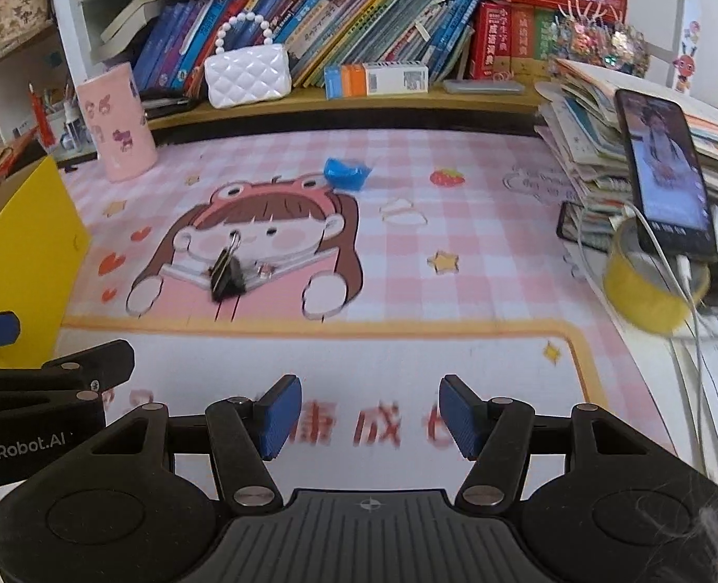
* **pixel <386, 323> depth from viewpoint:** 26.5 cm
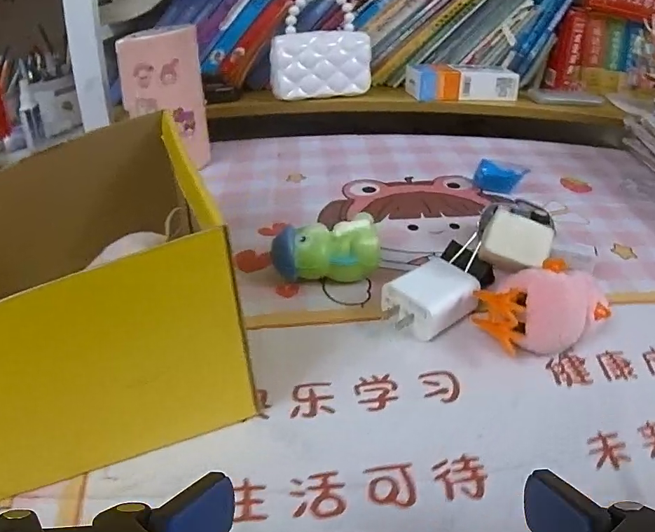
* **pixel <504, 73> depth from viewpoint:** 64.8 cm
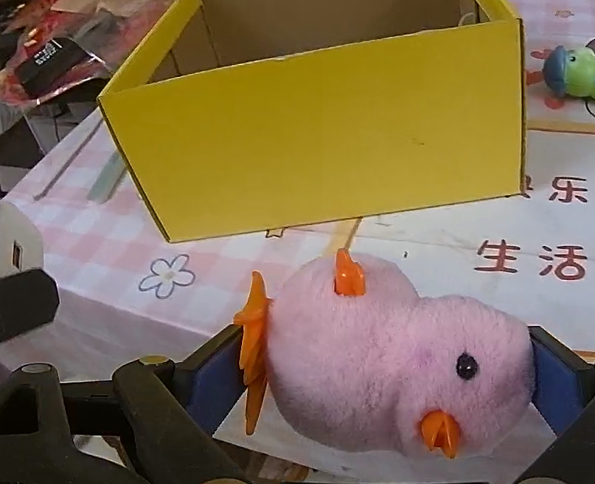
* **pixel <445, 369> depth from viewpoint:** 10.6 cm
